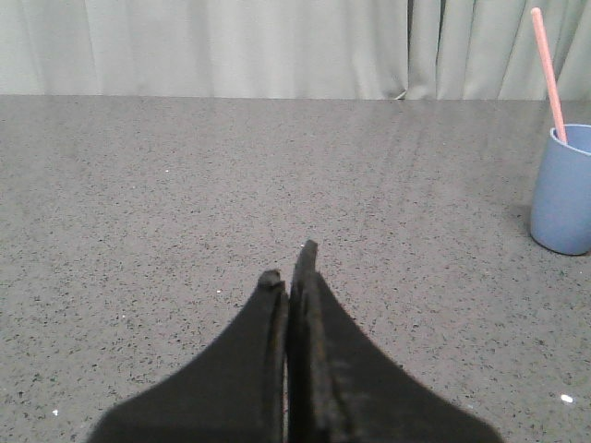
Point to the cup. Format: JSON
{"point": [563, 188]}
Please determine how far apart pixel [289, 29] and pixel [433, 337] are. Report lengths in centimeters. Format: JSON
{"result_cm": 56.9}
Can you tell how far pixel [502, 345] is from the camera (centimeters)? Format: JSON
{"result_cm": 32.9}
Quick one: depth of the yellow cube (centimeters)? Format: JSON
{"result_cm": null}
